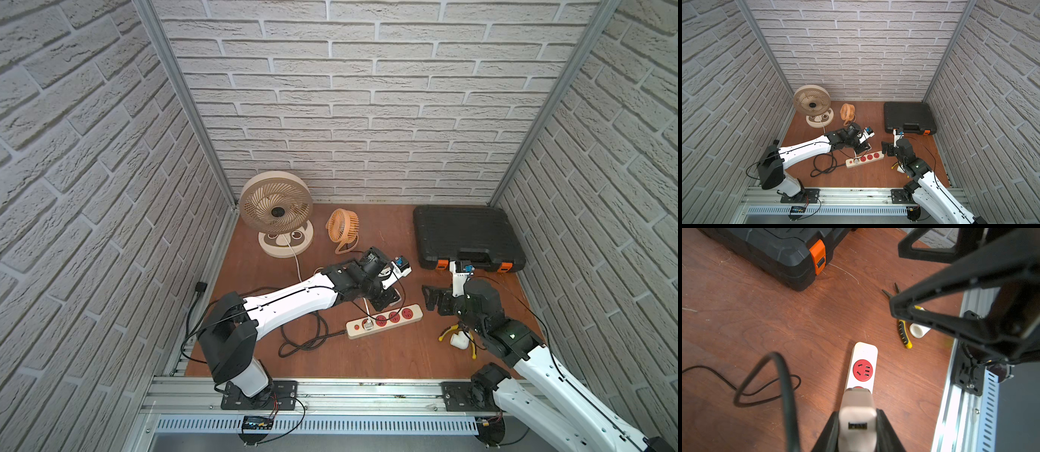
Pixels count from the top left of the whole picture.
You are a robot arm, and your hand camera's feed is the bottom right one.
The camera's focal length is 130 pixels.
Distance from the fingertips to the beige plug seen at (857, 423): 12 mm.
